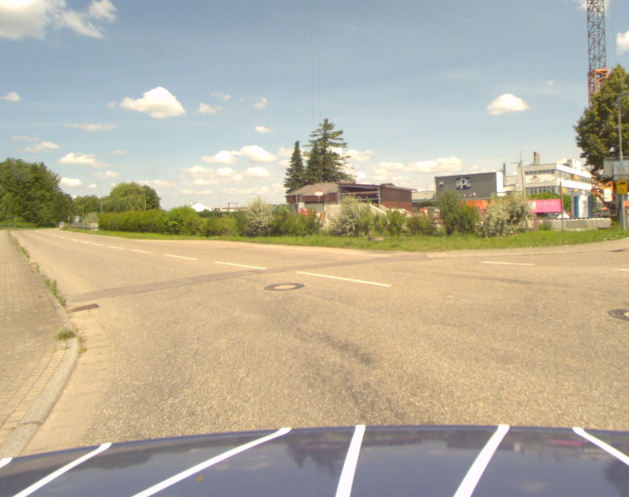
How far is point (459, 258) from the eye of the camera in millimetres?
13481

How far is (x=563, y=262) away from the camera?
38.4 feet

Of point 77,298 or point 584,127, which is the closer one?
point 77,298

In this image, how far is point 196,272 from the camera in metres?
12.5

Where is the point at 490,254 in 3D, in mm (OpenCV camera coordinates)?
(6050, 196, 13960)

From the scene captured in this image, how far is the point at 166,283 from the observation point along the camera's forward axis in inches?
434

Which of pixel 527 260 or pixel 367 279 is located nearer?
pixel 367 279

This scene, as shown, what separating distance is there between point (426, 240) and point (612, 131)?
743 inches

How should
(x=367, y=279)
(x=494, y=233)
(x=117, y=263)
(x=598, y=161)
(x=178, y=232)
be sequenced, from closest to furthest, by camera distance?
(x=367, y=279)
(x=117, y=263)
(x=494, y=233)
(x=598, y=161)
(x=178, y=232)

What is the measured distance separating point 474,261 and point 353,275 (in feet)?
15.0

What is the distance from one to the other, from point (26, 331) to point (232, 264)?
26.3ft

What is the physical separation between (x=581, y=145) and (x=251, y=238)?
82.7 feet

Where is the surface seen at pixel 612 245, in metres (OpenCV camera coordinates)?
(11.17, -0.10, 14.74)

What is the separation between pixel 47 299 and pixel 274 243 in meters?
15.5

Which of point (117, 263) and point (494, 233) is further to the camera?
point (494, 233)

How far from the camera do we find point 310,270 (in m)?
12.2

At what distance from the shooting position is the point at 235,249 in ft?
70.7

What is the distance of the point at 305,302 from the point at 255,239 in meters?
19.3

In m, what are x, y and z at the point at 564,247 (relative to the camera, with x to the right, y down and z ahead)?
(9.14, -0.02, 14.51)

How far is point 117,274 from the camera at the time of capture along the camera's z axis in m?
13.3

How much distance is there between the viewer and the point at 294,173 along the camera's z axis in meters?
76.3

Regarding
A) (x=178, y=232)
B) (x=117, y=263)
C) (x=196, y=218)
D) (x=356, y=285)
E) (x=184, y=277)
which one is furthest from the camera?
(x=178, y=232)

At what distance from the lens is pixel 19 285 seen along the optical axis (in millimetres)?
11595
